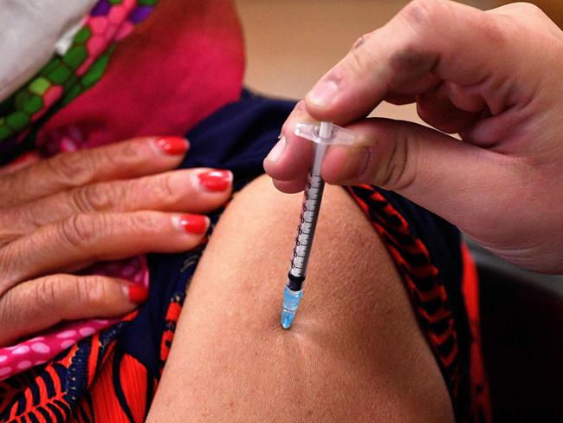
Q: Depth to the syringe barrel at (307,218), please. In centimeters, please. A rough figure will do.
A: Roughly 31 centimeters.
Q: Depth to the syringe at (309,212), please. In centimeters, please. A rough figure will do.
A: Roughly 31 centimeters.
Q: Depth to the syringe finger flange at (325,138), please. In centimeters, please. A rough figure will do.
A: Roughly 30 centimeters.
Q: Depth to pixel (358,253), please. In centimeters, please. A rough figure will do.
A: Roughly 35 centimeters.
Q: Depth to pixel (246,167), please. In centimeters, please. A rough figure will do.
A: Roughly 39 centimeters.
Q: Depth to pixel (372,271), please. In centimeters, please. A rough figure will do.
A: Roughly 35 centimeters.
